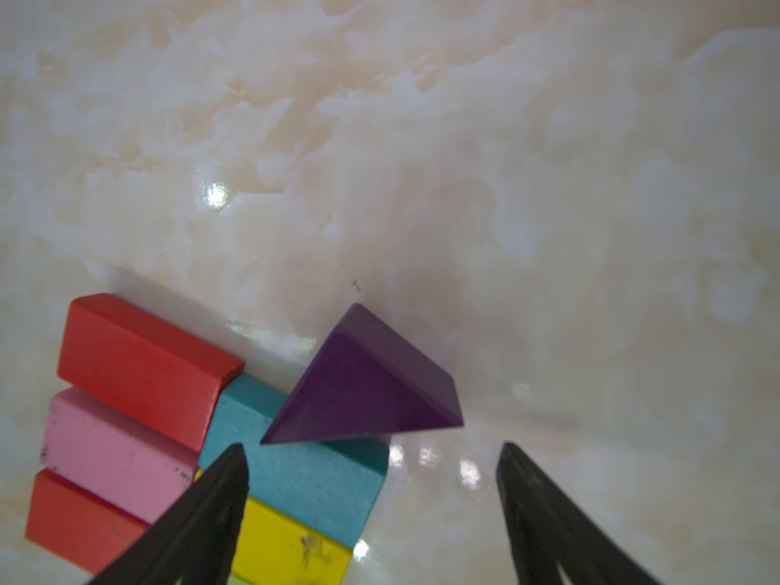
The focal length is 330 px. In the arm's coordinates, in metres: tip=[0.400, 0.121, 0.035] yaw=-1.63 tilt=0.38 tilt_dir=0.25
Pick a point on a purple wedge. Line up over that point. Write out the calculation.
Purple wedge: pixel (365, 385)
Where the gripper would land: (382, 421)
Error right in the picture ~ -0.002 m
Error up in the picture ~ 0.025 m
Picture right, in the arm's axes = (cos(yaw), sin(yaw)) = (cos(-1.63), sin(-1.63)) = (-0.059, -0.998)
Picture up, in the arm's axes = (-sin(yaw), cos(yaw)) = (0.998, -0.059)
Move = error right * picture right + error up * picture up = -0.002 * (-0.059, -0.998) + 0.025 * (0.998, -0.059) = (0.025, 0.001) m
Goal = tip + move = (0.400, 0.121) + (0.025, 0.001) = (0.425, 0.122) m
Distance to move = sqrt(0.025**2 + 0.001**2) = 0.025 m
Already lined up (within 0.02 m)? 0.025 >= 0.02, so no
